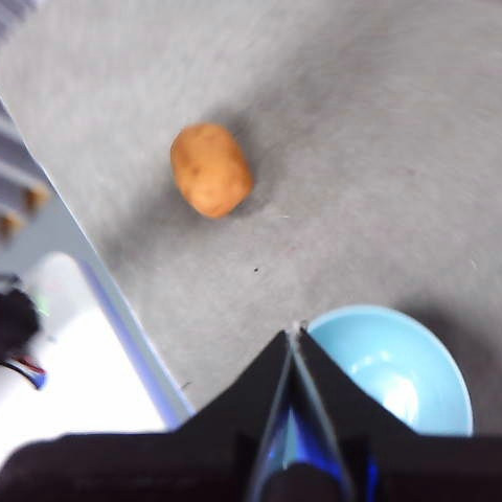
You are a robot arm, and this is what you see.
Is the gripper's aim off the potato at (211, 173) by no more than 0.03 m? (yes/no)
no
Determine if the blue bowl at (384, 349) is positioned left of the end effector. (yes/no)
no
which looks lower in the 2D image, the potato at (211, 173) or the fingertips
The fingertips are lower in the 2D image.
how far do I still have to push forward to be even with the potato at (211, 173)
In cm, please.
I'd say 26 cm.
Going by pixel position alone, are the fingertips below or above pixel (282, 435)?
In the photo, the fingertips are above pixel (282, 435).
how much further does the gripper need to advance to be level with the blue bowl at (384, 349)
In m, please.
Roughly 0.15 m ahead of the tips.
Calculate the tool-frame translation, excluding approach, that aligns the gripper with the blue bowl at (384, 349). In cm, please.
It's 6 cm to the right and 10 cm down.
